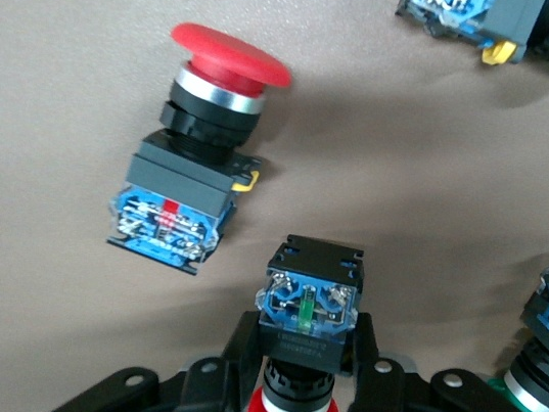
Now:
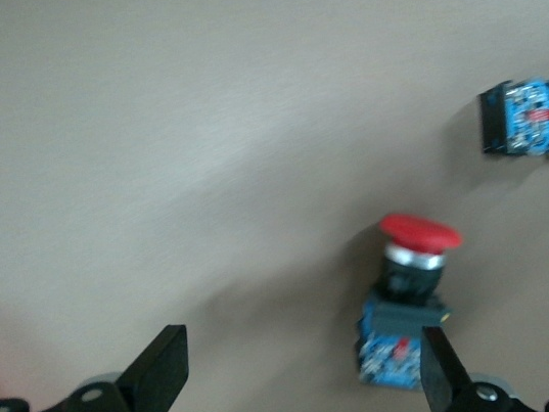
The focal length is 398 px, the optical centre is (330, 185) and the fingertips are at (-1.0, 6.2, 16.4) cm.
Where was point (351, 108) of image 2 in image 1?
out of view
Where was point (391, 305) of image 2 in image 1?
[162, 150]
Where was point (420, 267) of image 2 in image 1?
[218, 104]
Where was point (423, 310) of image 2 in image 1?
[210, 168]
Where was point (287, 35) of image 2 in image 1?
out of view
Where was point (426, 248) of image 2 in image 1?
[233, 81]
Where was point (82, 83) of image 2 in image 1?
out of view
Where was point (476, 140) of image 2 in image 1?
out of view
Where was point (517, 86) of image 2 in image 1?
out of view
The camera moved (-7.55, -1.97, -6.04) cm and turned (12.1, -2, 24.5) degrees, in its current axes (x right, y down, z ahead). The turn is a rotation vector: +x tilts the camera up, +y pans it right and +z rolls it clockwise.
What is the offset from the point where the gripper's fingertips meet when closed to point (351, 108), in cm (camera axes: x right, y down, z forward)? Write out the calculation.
In image 1: out of view, so can't triangulate
Depth ≈ 20.6 cm
Right of the camera = (x - centre x) * depth / focal length = (351 - 330) * 20.6 / 398 = 1.1 cm
Down from the camera = (y - centre y) * depth / focal length = (108 - 185) * 20.6 / 398 = -4.0 cm
From the fingertips = (right, down, depth) - fingertips = (1.1, -4.0, 20.6) - (-1.0, 6.2, 16.4) = (2.1, -10.2, 4.2) cm
Between the fingers? no
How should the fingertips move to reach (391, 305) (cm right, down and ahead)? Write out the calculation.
In image 1: (162, 150)
Lens distortion: small
With the camera's turn undone = (162, 150) rotated by (-12.1, 2, -24.5) degrees = (193, 303)
Disparity in x = 193 - 391 = -198 px
Pixels from centre = 193 - 330 = -137 px
Depth = (focal length * move right - pixels from centre * move ahead) / disparity = (398 * (-7.55) - (-137) * (-6.04)) / (-198) = (-3004.9 - 827.48) / (-198) = -3832.38 / (-198) = 19.4 cm
Right of the camera = (x - centre x) * depth / focal length = (391 - 330) * 19.4 / 398 = 3.0 cm
Down from the camera = (y - centre y) * depth / focal length = (305 - 185) * 19.4 / 398 = 5.8 cm
From the fingertips = (right, down, depth) - fingertips = (3.0, 5.8, 19.4) - (-1.0, 6.2, 16.4) = (4.0, -0.4, 3.0) cm
Between the fingers? no
